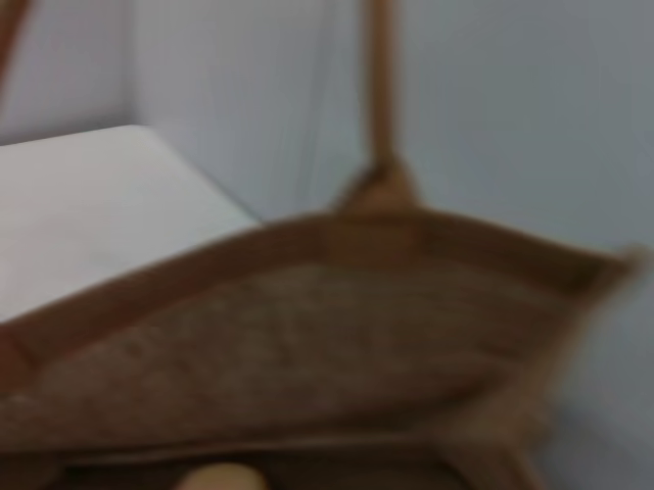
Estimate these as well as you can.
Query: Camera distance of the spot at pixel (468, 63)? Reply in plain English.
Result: Close to 42.8 cm.
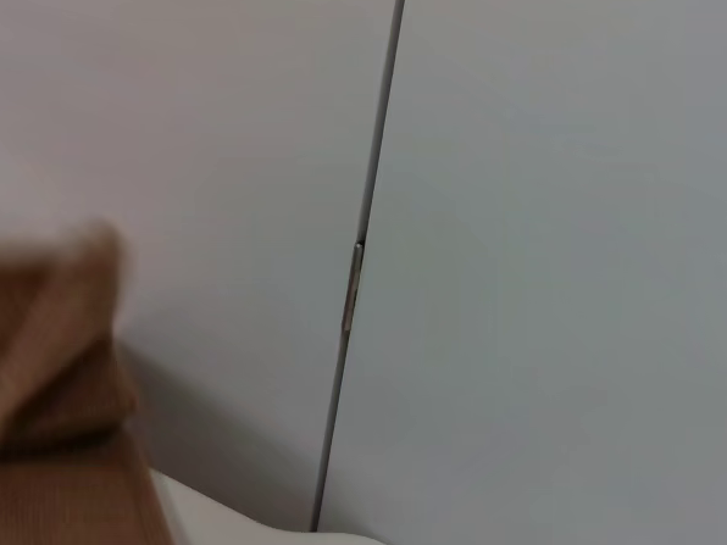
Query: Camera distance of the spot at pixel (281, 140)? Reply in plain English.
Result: Close to 32.8 cm.
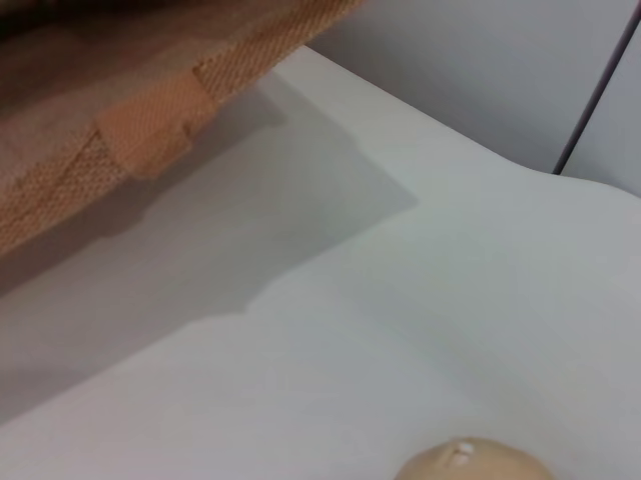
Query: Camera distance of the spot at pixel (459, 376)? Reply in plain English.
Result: Close to 24.0 cm.
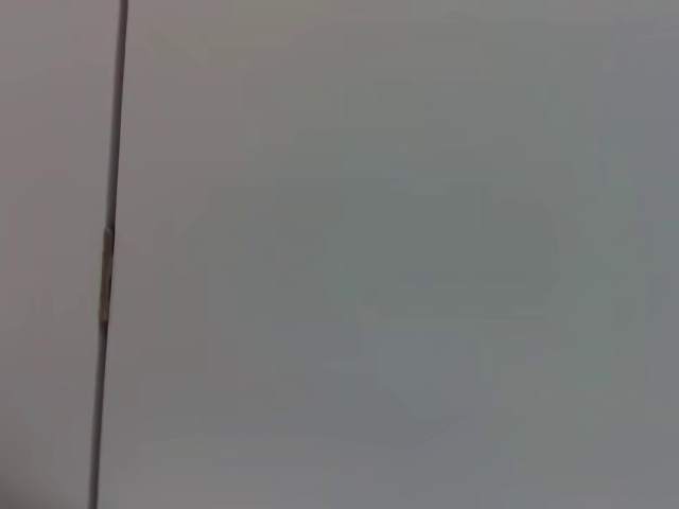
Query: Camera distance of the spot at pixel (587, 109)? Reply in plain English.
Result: Close to 28.9 cm.
